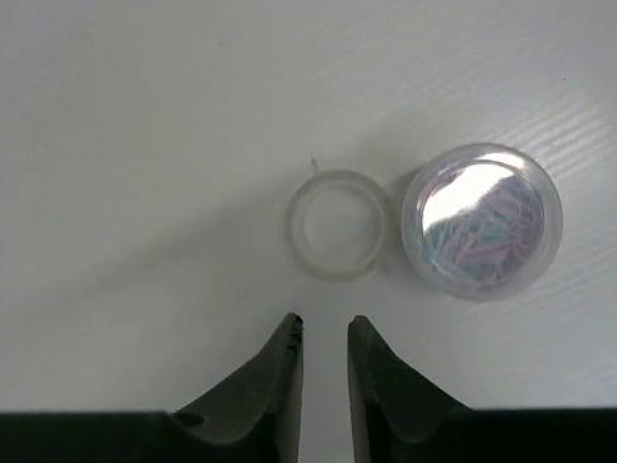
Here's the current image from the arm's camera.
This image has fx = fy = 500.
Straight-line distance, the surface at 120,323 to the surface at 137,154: 8.9 centimetres.
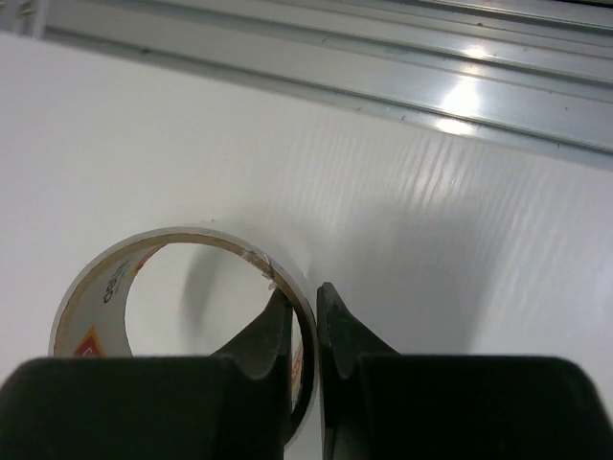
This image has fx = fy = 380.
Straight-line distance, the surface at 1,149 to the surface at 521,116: 30.8 centimetres.
